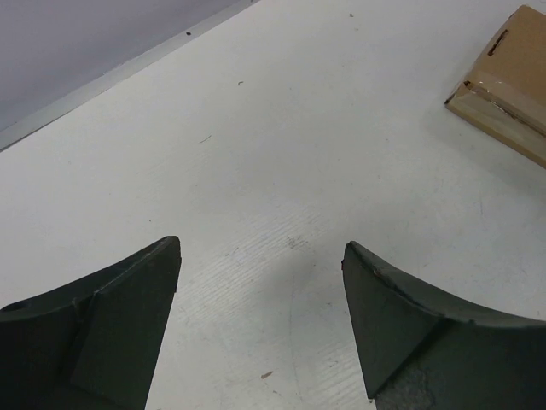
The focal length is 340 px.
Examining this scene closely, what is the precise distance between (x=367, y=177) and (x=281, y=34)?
0.622 feet

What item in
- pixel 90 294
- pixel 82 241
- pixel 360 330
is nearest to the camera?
pixel 90 294

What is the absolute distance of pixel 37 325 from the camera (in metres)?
0.061

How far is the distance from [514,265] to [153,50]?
45.5 centimetres

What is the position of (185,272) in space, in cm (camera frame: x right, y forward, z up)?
(-8.8, 34.5, -6.6)

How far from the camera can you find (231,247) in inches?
13.59

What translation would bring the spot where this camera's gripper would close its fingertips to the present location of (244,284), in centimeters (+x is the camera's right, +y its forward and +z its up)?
(-2.2, 18.9, -5.9)

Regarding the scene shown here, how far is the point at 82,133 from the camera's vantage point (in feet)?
1.249

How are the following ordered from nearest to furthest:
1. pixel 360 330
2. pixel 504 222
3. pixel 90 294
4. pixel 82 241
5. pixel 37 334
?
1. pixel 37 334
2. pixel 90 294
3. pixel 360 330
4. pixel 504 222
5. pixel 82 241

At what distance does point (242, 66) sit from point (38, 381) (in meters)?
0.368

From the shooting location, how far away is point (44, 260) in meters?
0.361

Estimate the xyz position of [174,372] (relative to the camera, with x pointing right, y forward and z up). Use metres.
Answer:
(-0.096, 0.330, -0.163)

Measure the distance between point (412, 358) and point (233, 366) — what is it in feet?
0.943

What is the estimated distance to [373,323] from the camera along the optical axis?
0.103m

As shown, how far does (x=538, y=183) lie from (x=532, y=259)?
7.6 cm

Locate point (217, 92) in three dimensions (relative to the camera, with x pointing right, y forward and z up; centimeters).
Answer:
(-6.0, 37.4, 13.0)

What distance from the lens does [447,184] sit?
1.105 feet

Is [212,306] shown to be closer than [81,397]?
No

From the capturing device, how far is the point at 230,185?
356 millimetres

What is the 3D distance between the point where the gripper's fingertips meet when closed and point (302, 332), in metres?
0.208

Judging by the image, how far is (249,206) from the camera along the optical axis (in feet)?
1.150

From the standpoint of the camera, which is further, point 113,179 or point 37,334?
point 113,179

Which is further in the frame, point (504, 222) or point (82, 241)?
point (82, 241)

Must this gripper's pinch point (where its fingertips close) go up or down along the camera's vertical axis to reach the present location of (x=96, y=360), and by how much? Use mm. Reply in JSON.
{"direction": "down", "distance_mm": 20}

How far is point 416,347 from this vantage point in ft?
0.236

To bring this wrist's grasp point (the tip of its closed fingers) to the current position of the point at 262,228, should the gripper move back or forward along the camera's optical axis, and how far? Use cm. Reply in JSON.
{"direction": "forward", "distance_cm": 19.6}

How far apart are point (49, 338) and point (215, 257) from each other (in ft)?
0.926
